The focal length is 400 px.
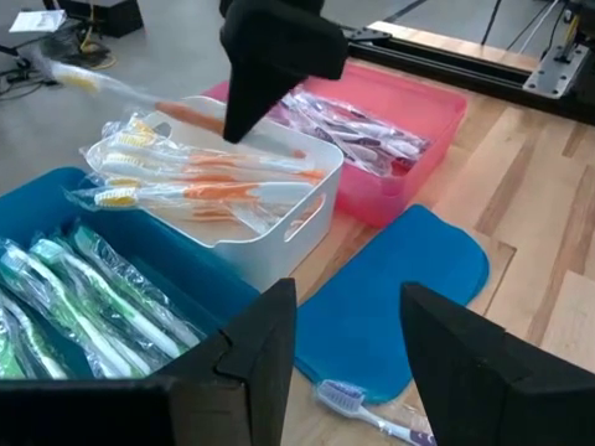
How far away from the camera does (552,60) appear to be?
1.900 feet

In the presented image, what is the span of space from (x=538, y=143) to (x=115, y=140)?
474 mm

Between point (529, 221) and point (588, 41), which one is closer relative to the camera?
point (529, 221)

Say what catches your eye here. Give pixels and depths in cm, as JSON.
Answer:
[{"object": "purple toothbrush", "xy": [373, 415], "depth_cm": 26.1}]

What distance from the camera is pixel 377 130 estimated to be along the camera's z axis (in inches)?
18.18

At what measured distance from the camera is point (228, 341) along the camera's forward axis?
0.071m

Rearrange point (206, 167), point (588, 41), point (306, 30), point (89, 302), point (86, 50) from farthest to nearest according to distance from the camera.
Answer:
1. point (86, 50)
2. point (588, 41)
3. point (206, 167)
4. point (89, 302)
5. point (306, 30)

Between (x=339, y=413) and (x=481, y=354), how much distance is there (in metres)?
0.228

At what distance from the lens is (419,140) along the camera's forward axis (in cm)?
45.4

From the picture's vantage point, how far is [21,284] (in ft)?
1.024

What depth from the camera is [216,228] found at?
360 mm

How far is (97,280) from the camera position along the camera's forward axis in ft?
1.035

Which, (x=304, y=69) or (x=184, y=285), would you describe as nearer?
(x=304, y=69)

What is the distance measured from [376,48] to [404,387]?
0.550 metres

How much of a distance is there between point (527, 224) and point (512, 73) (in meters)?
0.315

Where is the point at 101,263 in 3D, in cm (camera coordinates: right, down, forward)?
(-16.5, 3.4, 34.3)

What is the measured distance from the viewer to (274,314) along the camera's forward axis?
8.4 cm

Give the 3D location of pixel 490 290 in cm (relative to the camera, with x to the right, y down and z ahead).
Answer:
(16.4, 5.7, 33.3)
